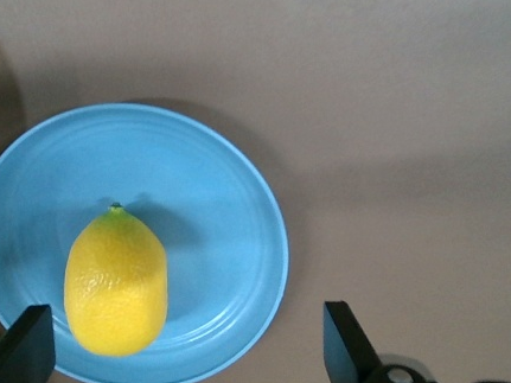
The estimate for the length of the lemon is 9 cm.
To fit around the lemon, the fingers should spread 6 cm.
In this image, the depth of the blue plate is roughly 29 cm.
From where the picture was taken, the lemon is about 25 cm away.
